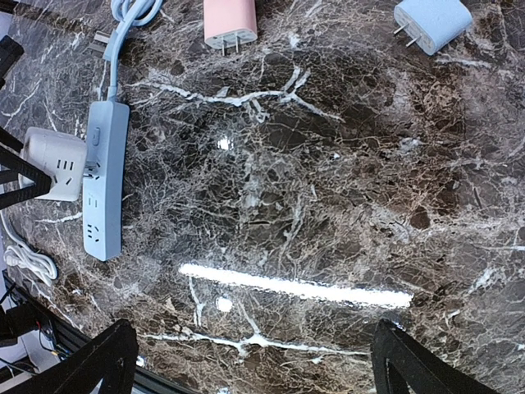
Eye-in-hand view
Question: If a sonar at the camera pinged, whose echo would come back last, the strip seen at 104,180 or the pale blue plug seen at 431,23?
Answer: the strip

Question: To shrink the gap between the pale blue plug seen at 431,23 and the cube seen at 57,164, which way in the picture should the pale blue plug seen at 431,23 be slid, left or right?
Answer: left

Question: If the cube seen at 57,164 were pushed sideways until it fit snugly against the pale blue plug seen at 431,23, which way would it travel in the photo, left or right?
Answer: right

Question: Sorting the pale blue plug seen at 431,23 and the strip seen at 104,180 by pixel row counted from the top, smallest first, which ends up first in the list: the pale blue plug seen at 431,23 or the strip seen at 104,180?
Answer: the pale blue plug

